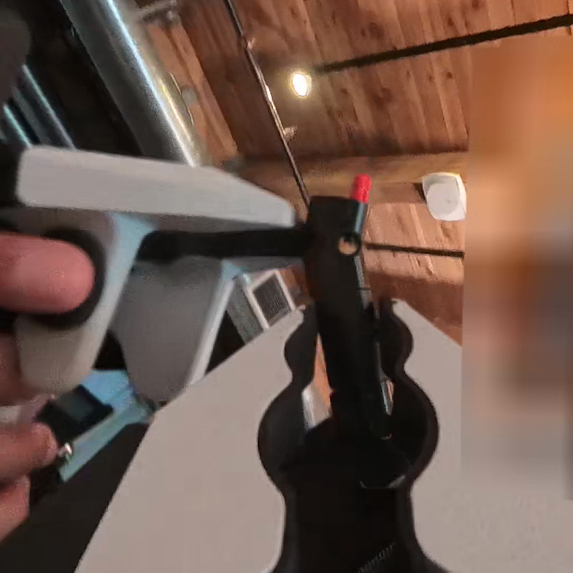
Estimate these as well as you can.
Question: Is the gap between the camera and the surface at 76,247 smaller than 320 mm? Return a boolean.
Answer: true

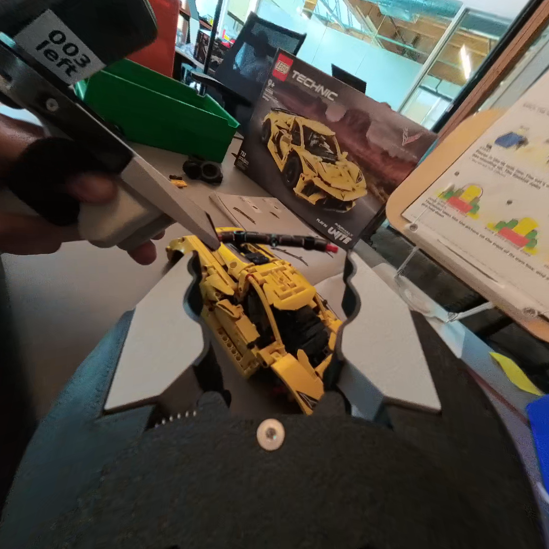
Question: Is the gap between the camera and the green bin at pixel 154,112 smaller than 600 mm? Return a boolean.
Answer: true

